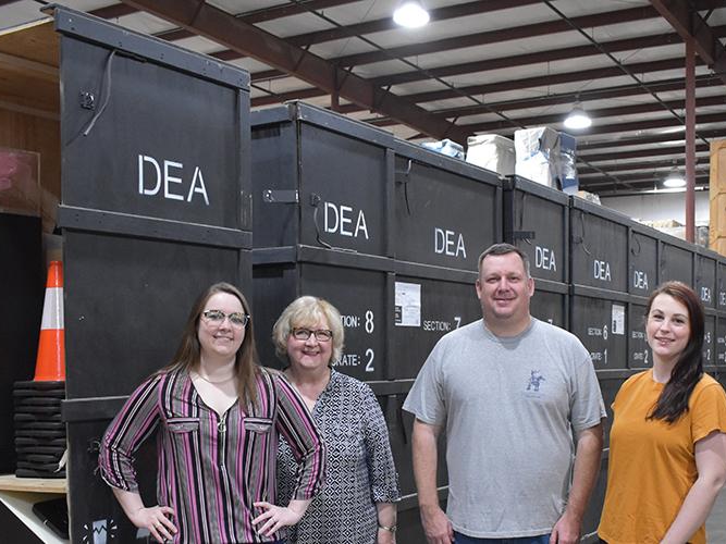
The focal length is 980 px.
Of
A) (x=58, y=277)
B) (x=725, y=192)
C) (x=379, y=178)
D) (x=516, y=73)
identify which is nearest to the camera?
(x=58, y=277)

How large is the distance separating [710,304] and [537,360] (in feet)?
24.0

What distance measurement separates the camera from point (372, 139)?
4.60 m

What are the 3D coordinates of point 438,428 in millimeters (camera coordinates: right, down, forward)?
(272, 567, 3541)

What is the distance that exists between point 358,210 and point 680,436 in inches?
77.6

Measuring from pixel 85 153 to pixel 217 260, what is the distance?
0.69 meters

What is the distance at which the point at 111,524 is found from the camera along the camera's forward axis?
322 centimetres

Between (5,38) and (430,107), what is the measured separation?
44.4 feet

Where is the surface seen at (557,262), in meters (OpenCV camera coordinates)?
(1.28, -0.06, 6.40)

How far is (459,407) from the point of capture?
342cm

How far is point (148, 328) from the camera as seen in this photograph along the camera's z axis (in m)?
3.39

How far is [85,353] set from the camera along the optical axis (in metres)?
3.16

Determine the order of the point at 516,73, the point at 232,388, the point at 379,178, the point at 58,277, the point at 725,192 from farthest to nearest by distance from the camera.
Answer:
the point at 516,73, the point at 725,192, the point at 379,178, the point at 58,277, the point at 232,388

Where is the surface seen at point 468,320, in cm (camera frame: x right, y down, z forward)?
(59, 27, 546)

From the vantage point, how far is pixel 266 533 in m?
3.02

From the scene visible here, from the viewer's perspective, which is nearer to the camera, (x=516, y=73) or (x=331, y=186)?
(x=331, y=186)

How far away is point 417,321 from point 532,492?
5.65 feet

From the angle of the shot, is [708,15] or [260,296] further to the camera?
[708,15]

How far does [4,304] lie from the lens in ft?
12.4

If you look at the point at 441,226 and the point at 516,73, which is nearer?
the point at 441,226

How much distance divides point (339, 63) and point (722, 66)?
522cm

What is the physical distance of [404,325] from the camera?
4809 millimetres

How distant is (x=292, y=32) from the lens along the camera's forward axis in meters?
12.6
